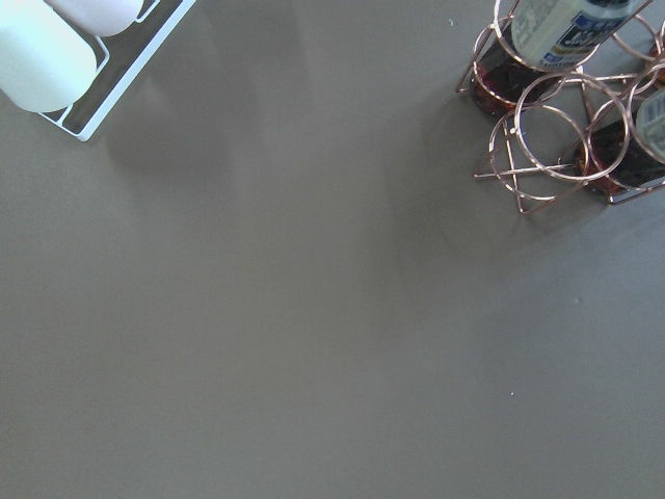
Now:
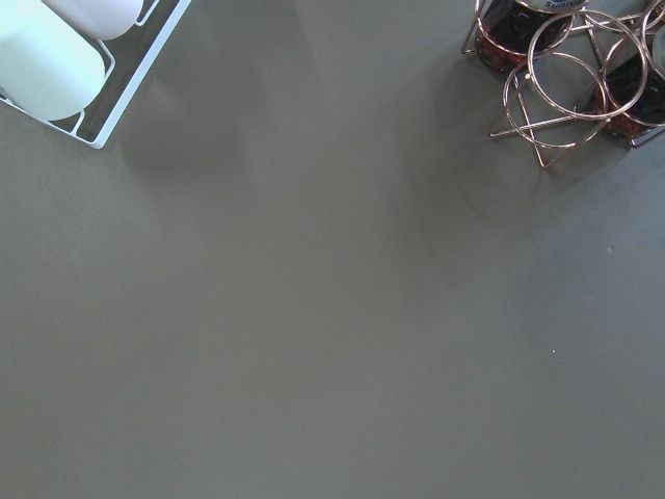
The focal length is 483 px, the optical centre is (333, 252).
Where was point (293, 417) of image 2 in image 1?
[248, 433]
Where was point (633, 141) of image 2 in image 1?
[611, 199]
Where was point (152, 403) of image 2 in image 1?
[108, 404]
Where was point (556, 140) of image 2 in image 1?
[537, 190]
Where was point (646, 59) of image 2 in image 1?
[629, 128]
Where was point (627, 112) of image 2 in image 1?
[605, 175]
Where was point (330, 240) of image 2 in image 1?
[305, 261]
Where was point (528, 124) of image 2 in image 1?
[512, 169]
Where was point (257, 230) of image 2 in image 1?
[233, 242]
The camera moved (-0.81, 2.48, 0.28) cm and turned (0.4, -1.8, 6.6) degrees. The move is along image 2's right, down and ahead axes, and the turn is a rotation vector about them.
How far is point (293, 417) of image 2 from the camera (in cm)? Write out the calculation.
Match in image 1: (248, 433)
Lens distortion: small
Corrected for the turn = (248, 433) rotated by (-0.4, 1.8, -6.6) degrees = (285, 444)
Parallax in y = 444 - 417 = 27 px
Pixels from centre = 444 - 252 = 192 px
Depth = (focal length * move down - pixels from centre * move ahead) / parallax = (483 * 2.48 - 192 * 0.28) / 27 = (1197.84 - 53.76) / 27 = 1144.08 / 27 = 42.4 cm
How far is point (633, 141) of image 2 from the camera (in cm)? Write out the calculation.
Match in image 1: (611, 199)
Lens distortion: small
Corrected for the turn = (611, 199) rotated by (-0.4, 1.8, -6.6) degrees = (623, 168)
Parallax in y = 168 - 141 = 27 px
Pixels from centre = 168 - 252 = -84 px
Depth = (focal length * move down - pixels from centre * move ahead) / parallax = (483 * 2.48 - (-84) * 0.28) / 27 = (1197.84 - (-23.52)) / 27 = 1221.36 / 27 = 45.2 cm
